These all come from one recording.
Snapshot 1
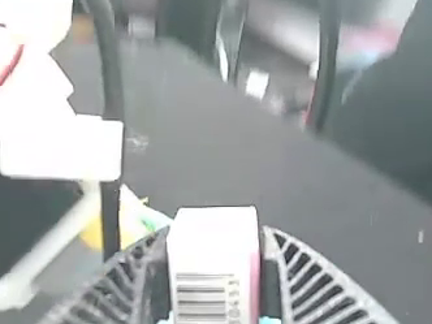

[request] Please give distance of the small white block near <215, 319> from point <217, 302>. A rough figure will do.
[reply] 4 millimeters
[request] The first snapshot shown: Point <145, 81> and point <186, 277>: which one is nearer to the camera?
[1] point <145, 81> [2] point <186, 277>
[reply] 2
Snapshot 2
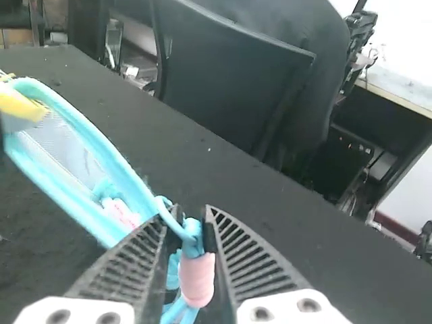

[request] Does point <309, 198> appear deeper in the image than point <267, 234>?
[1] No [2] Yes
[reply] 2
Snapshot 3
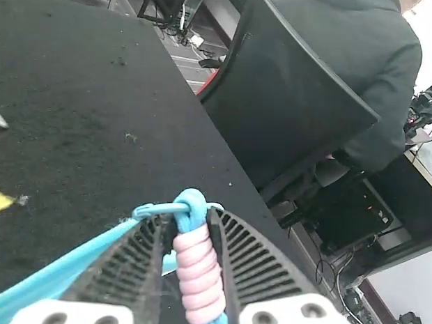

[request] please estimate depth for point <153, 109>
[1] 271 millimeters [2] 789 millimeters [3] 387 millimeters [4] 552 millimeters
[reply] 4
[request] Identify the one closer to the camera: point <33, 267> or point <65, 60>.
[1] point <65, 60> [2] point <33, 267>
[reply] 2
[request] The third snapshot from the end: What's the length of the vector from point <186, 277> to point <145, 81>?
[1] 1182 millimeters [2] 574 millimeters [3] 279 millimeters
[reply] 2
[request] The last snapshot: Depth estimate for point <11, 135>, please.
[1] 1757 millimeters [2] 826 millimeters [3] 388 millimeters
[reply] 3
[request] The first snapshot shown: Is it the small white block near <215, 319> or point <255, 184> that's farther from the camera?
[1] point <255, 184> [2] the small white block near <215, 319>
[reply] 1
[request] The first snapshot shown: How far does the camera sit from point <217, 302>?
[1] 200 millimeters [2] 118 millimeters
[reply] 2
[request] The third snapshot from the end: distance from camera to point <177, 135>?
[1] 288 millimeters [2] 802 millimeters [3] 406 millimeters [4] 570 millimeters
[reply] 4
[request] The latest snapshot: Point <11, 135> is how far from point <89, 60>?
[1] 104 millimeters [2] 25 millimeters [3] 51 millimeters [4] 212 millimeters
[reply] 4
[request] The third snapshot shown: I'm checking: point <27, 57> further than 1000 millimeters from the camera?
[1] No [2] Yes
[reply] 1
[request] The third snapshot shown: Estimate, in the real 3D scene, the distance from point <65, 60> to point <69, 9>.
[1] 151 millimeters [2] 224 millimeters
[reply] 1
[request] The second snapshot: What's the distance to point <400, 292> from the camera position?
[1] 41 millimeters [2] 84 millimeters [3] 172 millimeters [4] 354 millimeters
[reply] 4
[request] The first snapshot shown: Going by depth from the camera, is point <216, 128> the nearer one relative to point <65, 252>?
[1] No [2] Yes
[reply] 1
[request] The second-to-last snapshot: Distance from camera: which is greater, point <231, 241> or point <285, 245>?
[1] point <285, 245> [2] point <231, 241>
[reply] 1
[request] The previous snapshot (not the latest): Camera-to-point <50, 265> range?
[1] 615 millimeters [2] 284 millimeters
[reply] 2
